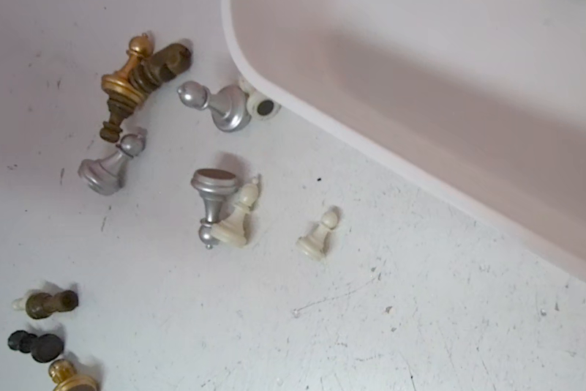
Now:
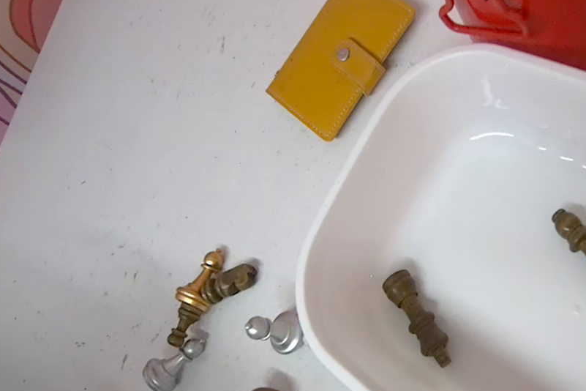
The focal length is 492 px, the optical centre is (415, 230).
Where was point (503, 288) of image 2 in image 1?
[464, 16]
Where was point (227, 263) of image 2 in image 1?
[156, 47]
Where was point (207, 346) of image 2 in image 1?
[147, 143]
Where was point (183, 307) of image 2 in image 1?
[113, 98]
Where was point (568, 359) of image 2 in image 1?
[537, 79]
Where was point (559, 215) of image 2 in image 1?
out of view
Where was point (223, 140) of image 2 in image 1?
out of view
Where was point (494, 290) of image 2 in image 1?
[454, 20]
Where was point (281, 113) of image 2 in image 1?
out of view
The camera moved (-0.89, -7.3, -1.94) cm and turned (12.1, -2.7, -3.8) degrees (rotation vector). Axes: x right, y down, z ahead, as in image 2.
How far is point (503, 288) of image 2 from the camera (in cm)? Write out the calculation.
In image 1: (464, 16)
Lens distortion: small, but non-square pixels can throw off triangulation
Depth by eye ≈ 27.4 cm
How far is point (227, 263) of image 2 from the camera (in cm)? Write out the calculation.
In image 1: (156, 47)
Lens distortion: small, but non-square pixels can throw off triangulation
Depth by eye ≈ 36.9 cm
